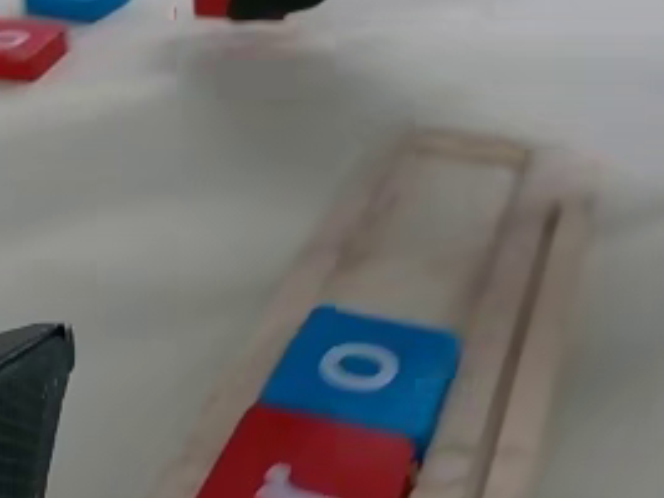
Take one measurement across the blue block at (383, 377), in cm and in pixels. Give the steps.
Real size ≈ 3.4 cm
Edges: (289, 344), (444, 399)
Size in the image = √((444 - 289)² + (399 - 344)²) = 164 px
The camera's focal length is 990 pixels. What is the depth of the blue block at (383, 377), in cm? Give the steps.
Distance from the camera = focal length · real size / size in the image = 990 · 3.4 / 164 = 20.5 cm
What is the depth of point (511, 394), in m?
0.20
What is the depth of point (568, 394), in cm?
21.6
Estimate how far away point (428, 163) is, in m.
0.29
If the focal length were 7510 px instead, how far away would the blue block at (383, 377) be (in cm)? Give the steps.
Distance from the camera = focal length · real size / size in the image = 7510 · 3.4 / 164 = 155.7 cm
